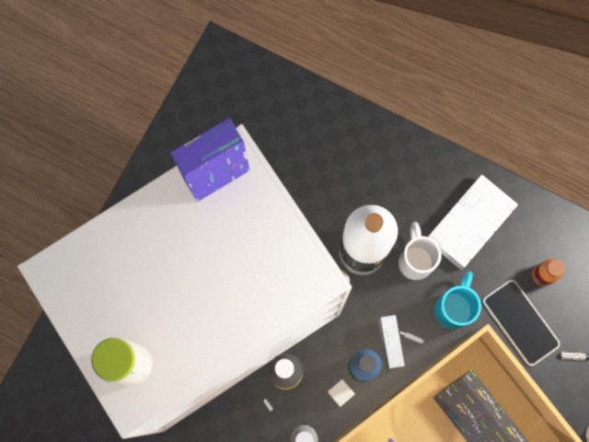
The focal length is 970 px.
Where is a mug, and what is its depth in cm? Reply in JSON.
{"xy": [419, 255], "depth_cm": 186.7}
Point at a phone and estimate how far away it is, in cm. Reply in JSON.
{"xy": [521, 322], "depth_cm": 183.8}
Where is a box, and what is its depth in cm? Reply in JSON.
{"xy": [472, 222], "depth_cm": 184.4}
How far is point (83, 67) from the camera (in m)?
2.815
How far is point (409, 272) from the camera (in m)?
1.806
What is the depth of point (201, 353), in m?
1.407
